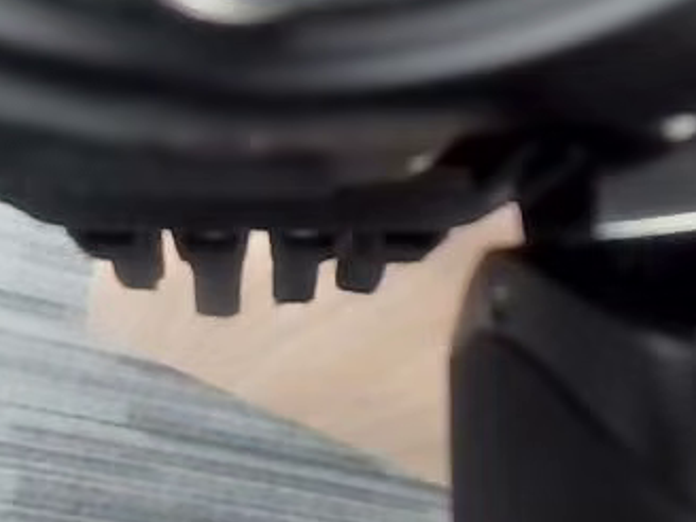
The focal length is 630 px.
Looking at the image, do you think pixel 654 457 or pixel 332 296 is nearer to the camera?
pixel 654 457

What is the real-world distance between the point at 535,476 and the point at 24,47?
5.2 cm

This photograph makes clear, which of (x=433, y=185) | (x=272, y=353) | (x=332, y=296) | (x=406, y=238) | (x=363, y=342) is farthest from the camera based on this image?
(x=272, y=353)

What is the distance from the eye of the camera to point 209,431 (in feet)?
1.85

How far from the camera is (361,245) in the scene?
0.10 m

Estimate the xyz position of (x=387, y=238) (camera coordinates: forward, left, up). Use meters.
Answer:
(0.099, -0.006, 0.003)

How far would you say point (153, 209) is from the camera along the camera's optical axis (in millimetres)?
68

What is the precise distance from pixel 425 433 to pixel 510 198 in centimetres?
42.9

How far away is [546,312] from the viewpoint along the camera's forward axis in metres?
0.06

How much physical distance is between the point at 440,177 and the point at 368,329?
28.5cm

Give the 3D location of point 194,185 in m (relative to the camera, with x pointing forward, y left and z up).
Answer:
(0.060, 0.015, 0.007)

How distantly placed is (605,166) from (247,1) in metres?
0.03

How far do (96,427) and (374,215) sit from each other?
52.6 cm

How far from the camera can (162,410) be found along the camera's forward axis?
55.4cm

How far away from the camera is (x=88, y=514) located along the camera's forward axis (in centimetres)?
49.7

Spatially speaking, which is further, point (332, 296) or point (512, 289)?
point (332, 296)

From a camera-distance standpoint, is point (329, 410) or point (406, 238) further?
point (329, 410)

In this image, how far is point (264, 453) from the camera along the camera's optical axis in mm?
575

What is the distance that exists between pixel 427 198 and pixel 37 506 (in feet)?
1.75

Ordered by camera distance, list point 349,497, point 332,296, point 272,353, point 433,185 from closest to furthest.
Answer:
point 433,185 → point 332,296 → point 272,353 → point 349,497

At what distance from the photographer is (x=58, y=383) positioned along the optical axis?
0.53 metres

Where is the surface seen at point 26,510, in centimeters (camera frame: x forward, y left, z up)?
(48.0, 26.3, -20.6)

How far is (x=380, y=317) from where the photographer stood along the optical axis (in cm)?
32.6
